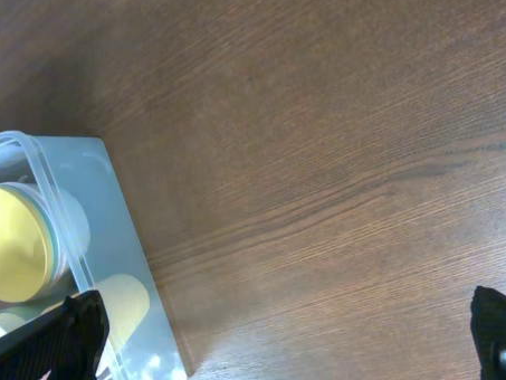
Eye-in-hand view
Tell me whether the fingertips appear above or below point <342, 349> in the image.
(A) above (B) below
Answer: (A) above
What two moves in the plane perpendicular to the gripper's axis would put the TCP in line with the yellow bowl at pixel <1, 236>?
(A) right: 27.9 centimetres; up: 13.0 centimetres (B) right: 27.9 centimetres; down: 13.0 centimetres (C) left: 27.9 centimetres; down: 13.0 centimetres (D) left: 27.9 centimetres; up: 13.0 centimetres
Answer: (C) left: 27.9 centimetres; down: 13.0 centimetres
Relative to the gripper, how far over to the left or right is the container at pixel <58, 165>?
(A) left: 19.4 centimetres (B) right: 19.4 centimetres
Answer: (A) left: 19.4 centimetres
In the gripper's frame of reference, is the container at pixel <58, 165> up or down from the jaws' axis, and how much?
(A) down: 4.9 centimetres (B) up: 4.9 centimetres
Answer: (A) down: 4.9 centimetres
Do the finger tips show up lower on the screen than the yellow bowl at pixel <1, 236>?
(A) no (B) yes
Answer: (B) yes
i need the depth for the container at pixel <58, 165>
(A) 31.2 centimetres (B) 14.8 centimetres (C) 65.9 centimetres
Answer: (A) 31.2 centimetres
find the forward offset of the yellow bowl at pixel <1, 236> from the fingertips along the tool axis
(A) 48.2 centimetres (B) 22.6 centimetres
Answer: (B) 22.6 centimetres
